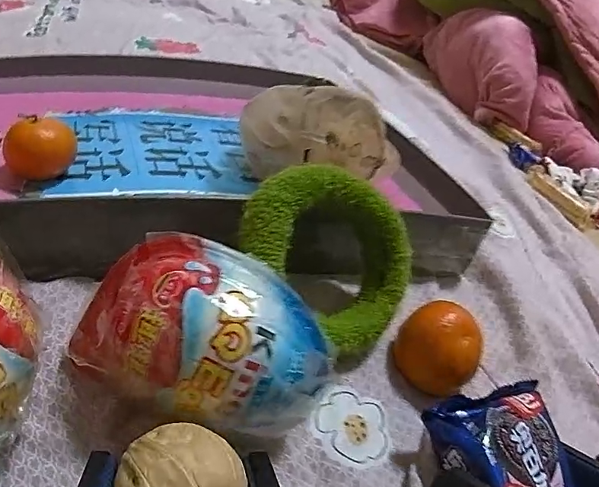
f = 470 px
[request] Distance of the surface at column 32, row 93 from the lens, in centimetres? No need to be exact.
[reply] 30
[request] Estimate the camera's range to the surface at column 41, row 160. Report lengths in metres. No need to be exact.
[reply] 0.20
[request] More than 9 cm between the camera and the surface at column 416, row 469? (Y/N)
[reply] Y.
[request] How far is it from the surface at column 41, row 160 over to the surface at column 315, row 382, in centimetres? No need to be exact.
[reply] 17
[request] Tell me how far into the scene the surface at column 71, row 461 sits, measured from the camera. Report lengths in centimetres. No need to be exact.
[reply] 11
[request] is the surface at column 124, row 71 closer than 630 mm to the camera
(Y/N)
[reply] Y.
